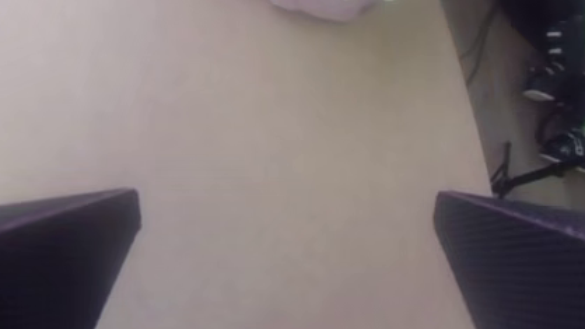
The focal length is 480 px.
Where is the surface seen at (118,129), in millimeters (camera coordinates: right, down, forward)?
(-104, -19, 274)

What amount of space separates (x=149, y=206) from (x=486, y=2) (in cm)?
152.9

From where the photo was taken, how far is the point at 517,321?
0.077 m

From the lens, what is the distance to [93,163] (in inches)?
10.51

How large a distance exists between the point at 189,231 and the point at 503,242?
21.7 centimetres

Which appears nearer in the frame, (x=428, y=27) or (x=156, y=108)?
(x=156, y=108)

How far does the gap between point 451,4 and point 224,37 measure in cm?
133.1

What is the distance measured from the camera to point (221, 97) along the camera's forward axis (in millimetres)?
295

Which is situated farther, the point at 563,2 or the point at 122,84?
the point at 563,2

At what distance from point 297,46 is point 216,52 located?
55 mm

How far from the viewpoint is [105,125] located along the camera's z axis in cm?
27.3

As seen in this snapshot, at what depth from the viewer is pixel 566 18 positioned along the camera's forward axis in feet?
4.625

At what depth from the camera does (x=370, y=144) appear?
31.4 cm

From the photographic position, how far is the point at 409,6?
34.7 cm

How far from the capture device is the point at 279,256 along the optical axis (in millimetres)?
285

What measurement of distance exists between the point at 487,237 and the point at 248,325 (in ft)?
0.693

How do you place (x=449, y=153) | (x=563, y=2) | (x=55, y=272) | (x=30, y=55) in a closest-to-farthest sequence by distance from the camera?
(x=55, y=272) < (x=30, y=55) < (x=449, y=153) < (x=563, y=2)

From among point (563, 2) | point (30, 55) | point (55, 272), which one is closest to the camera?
point (55, 272)

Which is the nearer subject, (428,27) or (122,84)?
(122,84)

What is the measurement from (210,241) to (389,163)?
0.127 meters

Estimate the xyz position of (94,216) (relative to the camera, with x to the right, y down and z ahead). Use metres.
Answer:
(-0.038, 0.011, 0.087)

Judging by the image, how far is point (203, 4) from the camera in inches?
11.95

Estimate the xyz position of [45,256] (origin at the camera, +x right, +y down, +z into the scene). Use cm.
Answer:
(-4.0, 1.7, 7.2)
